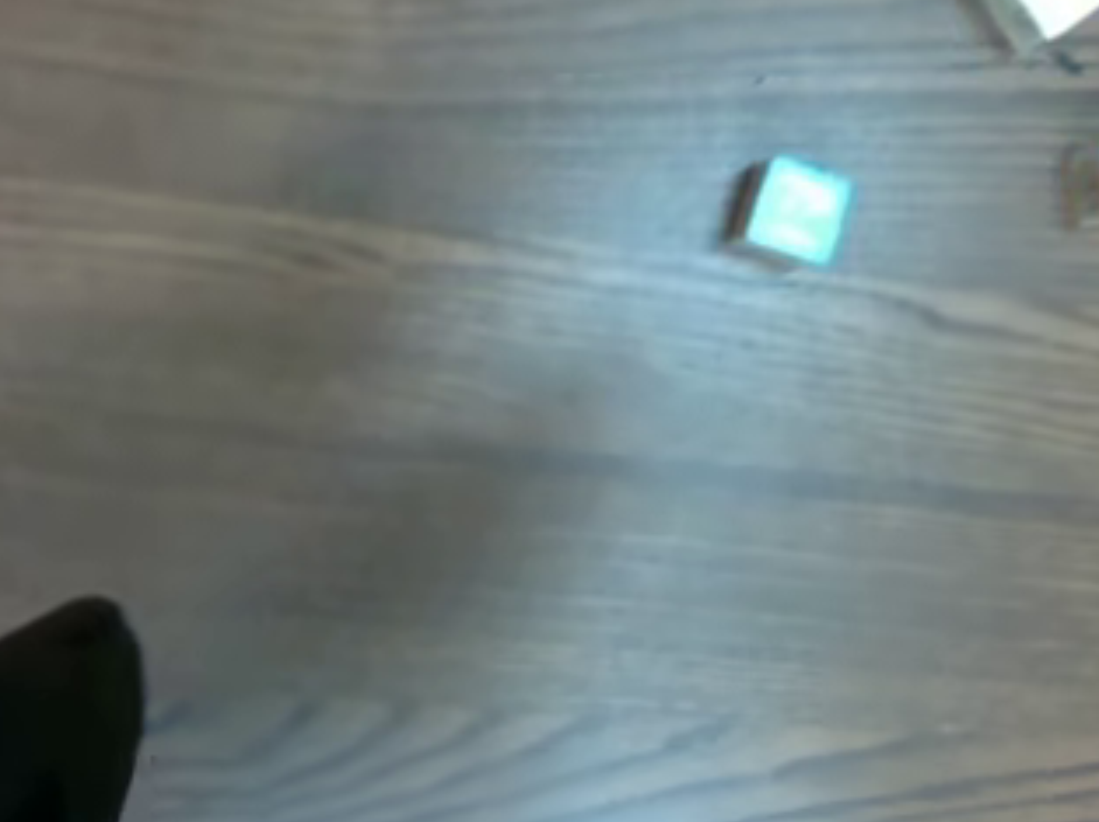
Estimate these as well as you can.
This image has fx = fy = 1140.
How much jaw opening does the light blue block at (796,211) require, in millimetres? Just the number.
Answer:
31
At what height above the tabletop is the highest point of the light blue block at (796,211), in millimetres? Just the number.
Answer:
31
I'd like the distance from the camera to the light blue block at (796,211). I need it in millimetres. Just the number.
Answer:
383
